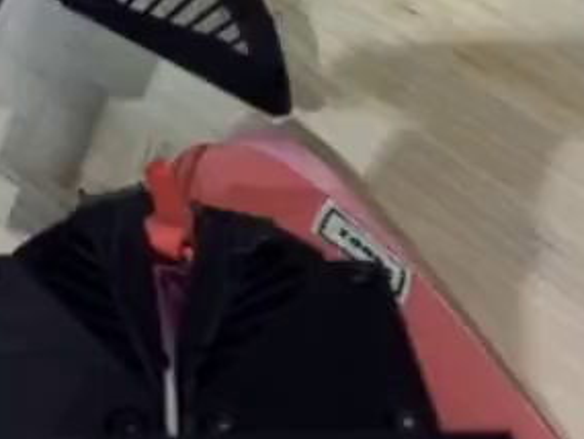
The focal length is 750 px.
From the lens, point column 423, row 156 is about 307 millimetres away.
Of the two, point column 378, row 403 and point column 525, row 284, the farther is point column 525, row 284.
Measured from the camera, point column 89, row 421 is 112 millimetres away.
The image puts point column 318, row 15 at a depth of 305 millimetres.
